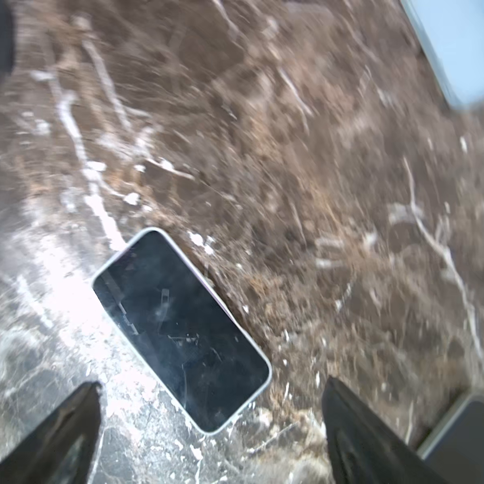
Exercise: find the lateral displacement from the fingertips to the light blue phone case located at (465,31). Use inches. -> right 9.2
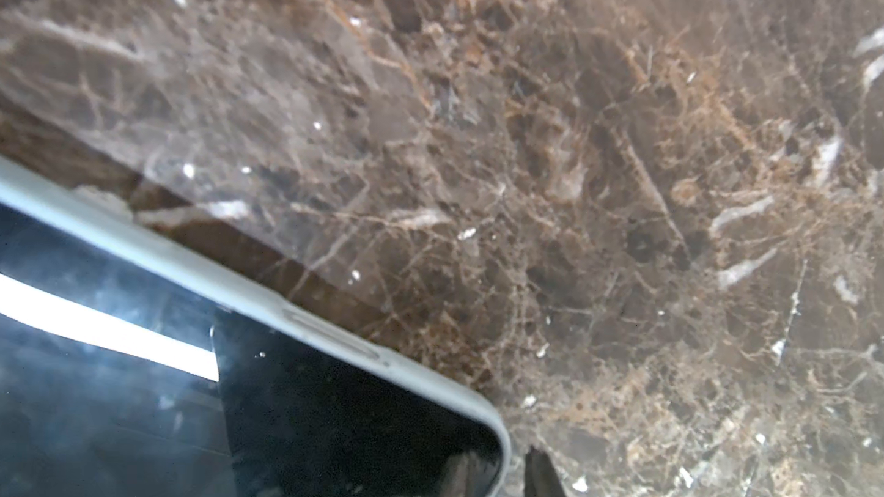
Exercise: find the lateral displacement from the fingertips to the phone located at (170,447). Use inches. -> left 2.3
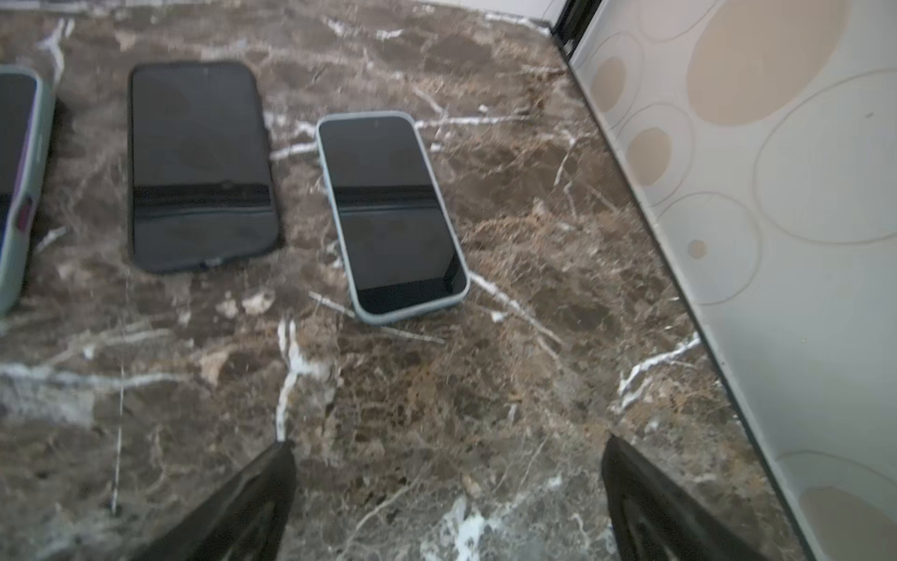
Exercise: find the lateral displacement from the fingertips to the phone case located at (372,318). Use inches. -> left 1.6
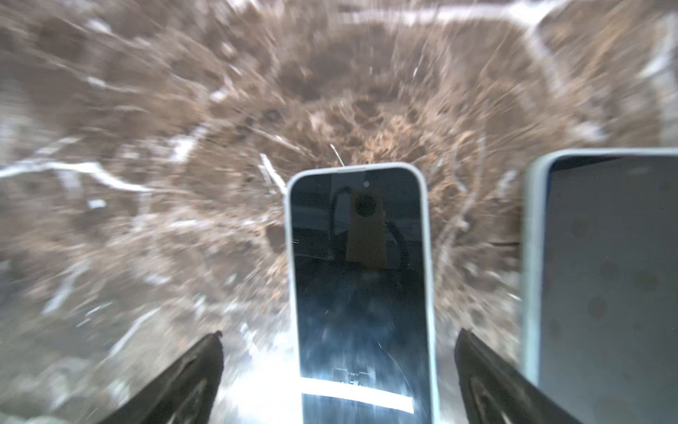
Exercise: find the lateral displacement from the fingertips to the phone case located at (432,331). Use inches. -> right 2.1
